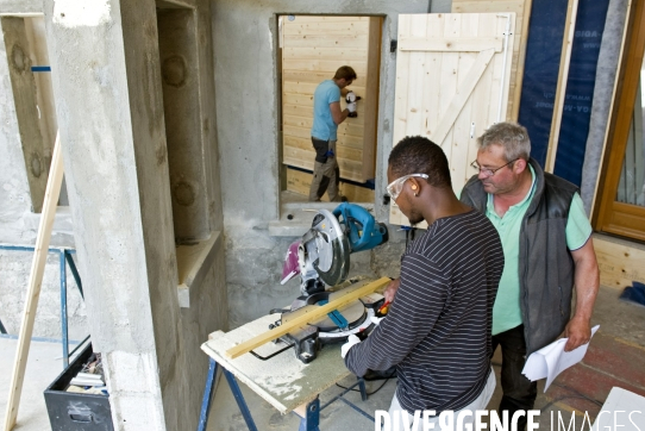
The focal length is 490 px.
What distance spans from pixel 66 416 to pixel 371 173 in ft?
14.6

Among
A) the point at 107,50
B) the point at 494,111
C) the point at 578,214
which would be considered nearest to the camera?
the point at 107,50

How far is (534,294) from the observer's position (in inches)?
92.9

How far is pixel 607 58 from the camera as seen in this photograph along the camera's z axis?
4.40 meters

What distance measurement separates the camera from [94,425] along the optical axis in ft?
9.12

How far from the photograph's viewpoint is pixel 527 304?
7.81 ft

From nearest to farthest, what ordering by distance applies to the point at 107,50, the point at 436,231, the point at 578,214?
the point at 436,231, the point at 107,50, the point at 578,214

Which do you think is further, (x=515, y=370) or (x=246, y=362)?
(x=515, y=370)

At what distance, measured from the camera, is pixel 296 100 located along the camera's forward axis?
23.0 feet

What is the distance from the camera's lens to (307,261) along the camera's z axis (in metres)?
2.39

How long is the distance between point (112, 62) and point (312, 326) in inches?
54.2

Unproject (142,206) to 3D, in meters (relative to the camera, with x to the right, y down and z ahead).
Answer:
(-0.78, -0.04, 2.13)

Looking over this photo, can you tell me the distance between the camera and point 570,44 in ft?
15.0

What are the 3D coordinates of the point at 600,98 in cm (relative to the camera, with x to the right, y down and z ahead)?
(259, -109, 452)

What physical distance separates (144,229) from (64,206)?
2.14m

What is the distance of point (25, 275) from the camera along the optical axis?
12.7 feet

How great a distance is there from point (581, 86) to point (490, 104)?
1.85 m

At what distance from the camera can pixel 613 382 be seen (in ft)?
11.5

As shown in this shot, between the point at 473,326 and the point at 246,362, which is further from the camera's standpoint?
the point at 246,362

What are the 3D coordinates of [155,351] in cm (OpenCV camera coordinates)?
(-79, 64, 232)

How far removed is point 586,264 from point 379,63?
4164 millimetres

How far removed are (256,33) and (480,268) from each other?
2.63m

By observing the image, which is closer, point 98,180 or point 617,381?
point 98,180
